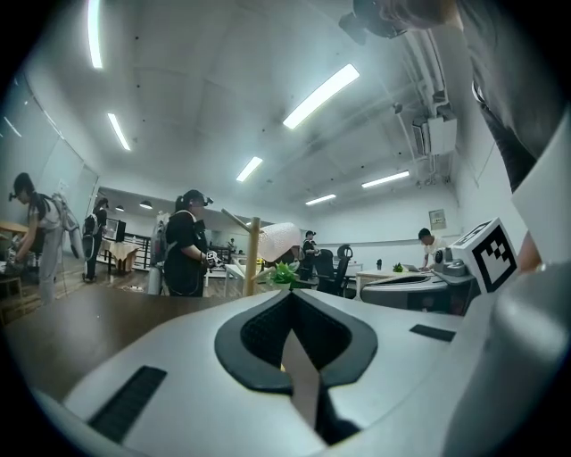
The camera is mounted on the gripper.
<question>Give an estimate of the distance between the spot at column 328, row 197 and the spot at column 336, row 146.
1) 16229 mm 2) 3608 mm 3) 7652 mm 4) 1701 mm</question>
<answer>4</answer>
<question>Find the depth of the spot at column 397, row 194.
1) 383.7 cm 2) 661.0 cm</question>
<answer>1</answer>
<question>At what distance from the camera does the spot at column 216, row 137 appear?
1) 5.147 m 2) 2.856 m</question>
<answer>2</answer>
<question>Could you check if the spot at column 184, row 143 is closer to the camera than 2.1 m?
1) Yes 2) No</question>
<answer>2</answer>
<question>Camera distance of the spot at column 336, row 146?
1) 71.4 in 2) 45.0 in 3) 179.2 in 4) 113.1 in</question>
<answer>4</answer>
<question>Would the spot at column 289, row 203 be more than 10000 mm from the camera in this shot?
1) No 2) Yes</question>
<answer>1</answer>
